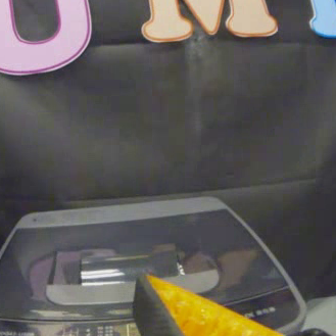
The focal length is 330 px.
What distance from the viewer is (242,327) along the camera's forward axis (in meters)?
0.10

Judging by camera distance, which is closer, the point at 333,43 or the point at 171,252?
the point at 171,252

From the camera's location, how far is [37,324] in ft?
1.02

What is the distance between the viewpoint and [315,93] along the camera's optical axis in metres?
0.73

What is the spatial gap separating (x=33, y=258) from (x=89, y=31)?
19.05 inches

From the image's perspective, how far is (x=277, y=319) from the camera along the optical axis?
0.32m

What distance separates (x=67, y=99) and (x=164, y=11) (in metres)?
0.29

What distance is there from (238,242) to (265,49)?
48.0cm

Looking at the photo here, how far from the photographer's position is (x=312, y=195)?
2.617 ft

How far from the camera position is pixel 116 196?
69.6 centimetres

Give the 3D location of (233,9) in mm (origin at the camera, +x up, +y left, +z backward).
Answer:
(378, -167, -644)

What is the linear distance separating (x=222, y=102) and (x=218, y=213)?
0.27 meters

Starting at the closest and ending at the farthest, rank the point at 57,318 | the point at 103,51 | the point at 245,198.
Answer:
the point at 57,318 → the point at 103,51 → the point at 245,198

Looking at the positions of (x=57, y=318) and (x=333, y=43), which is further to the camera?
(x=333, y=43)

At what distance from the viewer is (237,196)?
753 mm

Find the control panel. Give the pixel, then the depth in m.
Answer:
(105, 335), 0.310 m

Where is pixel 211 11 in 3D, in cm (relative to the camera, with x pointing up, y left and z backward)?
(36.6, -11.5, -63.5)

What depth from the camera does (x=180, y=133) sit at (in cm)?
68.7
